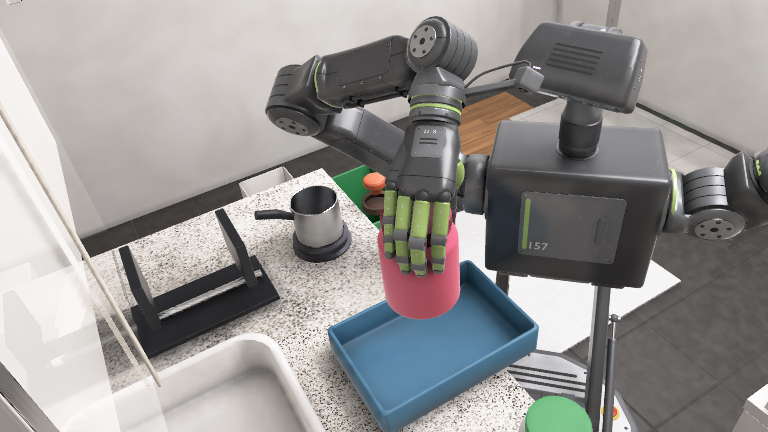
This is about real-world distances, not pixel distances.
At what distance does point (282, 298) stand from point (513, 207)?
0.478 meters

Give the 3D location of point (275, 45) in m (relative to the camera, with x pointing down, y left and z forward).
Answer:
(-0.811, 0.516, 2.736)

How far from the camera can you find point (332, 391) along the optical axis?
95.3 centimetres

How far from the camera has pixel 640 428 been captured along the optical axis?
1768mm

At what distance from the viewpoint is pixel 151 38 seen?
8.019ft

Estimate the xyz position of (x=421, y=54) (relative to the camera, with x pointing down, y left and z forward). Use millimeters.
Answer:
(-180, -42, 642)

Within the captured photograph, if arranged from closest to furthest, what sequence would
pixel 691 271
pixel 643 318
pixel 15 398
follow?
pixel 15 398 → pixel 643 318 → pixel 691 271

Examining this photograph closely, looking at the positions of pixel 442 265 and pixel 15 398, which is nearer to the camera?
pixel 15 398

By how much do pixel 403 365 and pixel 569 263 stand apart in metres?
0.346

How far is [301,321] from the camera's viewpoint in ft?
3.531

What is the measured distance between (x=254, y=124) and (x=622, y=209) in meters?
2.274

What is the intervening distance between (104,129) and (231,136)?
576 millimetres

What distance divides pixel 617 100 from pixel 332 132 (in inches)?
16.31

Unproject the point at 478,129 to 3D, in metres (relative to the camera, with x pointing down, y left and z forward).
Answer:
(-0.475, -0.519, 3.159)

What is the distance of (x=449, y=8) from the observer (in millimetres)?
3119

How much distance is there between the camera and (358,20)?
2.885m

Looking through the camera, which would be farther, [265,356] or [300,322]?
[300,322]

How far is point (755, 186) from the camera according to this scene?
852mm

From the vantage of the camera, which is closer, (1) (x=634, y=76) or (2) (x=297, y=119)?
(1) (x=634, y=76)

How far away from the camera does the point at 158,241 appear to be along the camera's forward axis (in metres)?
1.298

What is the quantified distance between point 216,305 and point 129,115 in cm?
178.5

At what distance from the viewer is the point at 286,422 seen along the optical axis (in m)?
0.896

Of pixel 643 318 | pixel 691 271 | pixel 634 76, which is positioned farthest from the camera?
pixel 691 271
